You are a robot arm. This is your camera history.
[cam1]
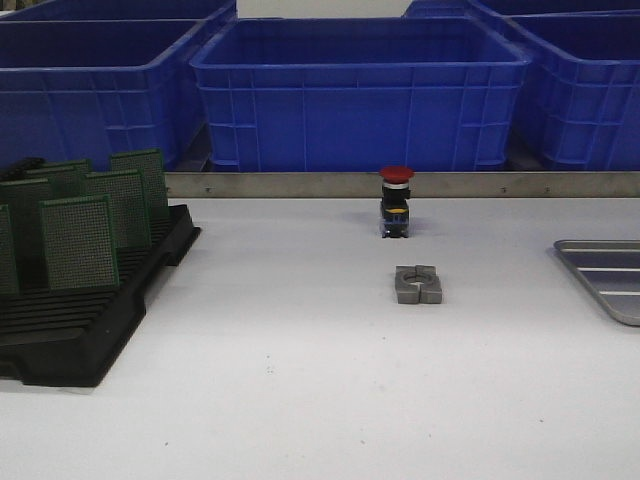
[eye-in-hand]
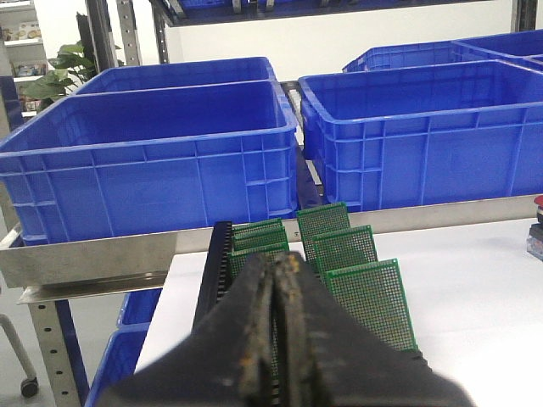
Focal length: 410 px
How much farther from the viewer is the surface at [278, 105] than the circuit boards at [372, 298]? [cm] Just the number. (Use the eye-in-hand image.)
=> 36.3
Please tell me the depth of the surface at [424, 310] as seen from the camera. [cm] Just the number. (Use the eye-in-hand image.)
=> 44.7
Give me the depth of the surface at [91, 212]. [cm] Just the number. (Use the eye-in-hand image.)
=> 59.9
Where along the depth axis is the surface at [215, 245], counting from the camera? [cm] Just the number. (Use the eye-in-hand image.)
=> 42.6
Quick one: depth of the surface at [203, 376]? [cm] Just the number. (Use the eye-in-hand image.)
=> 6.0
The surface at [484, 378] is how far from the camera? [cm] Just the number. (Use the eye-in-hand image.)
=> 35.3
